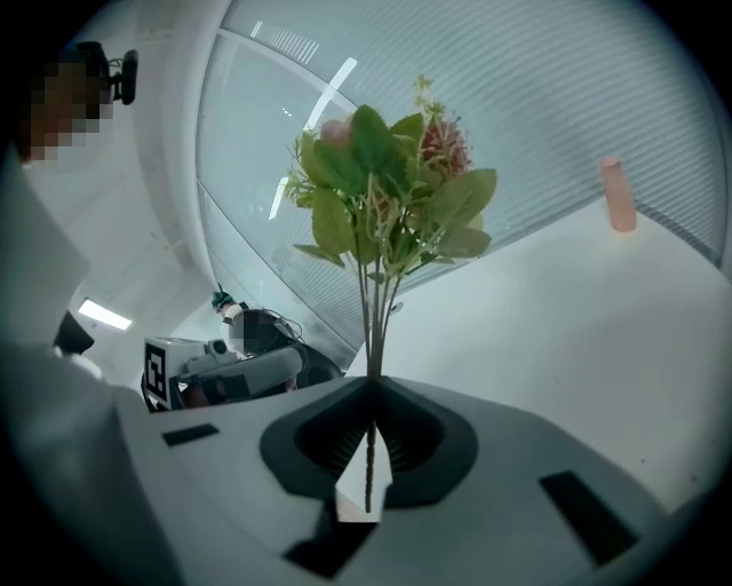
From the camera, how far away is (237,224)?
3.277 ft

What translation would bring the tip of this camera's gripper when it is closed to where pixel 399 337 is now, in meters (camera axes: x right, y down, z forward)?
(0.094, 0.073, 0.359)

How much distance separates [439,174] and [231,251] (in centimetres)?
180.2

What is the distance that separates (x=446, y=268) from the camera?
55.6 centimetres

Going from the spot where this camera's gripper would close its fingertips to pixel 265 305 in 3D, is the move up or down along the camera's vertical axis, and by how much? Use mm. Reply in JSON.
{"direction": "down", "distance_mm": 90}

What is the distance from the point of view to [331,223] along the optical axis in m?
0.107

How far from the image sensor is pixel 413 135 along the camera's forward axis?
0.087 m

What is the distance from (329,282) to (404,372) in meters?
0.669

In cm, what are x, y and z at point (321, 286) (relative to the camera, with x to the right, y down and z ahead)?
(-26.7, -2.8, 97.7)

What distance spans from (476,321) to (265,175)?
0.969 meters

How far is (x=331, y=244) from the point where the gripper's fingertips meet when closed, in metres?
0.087

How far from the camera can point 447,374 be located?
0.883ft

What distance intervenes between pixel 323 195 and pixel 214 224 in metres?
1.816

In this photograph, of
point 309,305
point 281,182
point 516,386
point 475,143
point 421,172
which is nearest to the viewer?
point 421,172

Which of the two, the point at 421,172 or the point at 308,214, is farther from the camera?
the point at 308,214

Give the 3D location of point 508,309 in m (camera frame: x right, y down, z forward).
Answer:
(0.259, 0.033, 0.268)

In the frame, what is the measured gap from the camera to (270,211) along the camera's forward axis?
777mm

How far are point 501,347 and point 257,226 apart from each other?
1205 millimetres

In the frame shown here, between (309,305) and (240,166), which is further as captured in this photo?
(309,305)

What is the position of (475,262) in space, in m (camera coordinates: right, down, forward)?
(0.316, -0.086, 0.460)

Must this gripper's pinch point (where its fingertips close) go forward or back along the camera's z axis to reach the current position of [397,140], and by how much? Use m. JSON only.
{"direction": "back", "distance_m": 0.019}

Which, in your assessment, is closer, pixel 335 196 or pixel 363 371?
pixel 335 196

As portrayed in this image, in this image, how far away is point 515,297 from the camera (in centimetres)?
27.4

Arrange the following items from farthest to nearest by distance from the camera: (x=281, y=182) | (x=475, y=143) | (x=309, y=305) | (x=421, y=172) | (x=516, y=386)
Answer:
(x=309, y=305) > (x=281, y=182) > (x=475, y=143) > (x=516, y=386) > (x=421, y=172)

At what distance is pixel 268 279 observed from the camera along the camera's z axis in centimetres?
126.9

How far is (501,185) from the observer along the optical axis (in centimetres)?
33.1

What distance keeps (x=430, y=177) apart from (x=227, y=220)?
1.517m
